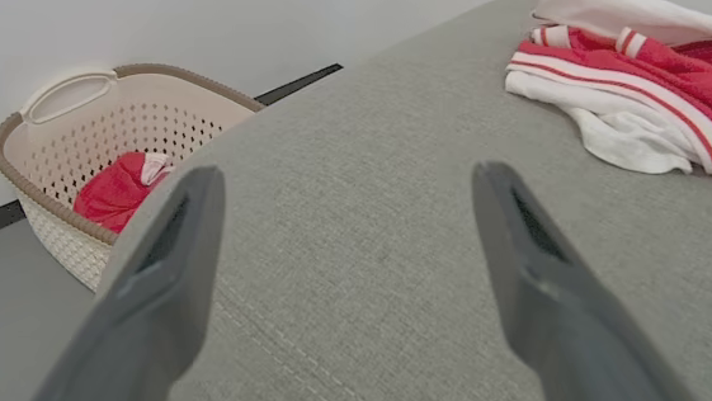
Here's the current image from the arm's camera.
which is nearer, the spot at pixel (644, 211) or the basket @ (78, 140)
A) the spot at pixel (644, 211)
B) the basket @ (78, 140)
A
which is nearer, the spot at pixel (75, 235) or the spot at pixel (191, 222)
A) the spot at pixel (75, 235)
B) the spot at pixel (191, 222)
B
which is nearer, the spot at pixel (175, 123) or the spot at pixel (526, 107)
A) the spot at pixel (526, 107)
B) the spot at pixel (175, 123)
A
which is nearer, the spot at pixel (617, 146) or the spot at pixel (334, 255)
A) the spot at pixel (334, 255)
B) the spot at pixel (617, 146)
A
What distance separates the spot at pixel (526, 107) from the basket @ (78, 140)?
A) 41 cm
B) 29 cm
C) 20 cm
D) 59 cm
D
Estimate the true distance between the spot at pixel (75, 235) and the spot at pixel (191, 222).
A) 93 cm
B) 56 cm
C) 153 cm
B
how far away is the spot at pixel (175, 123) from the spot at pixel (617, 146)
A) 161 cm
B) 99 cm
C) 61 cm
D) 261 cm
C
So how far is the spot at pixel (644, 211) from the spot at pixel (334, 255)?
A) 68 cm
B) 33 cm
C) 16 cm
C
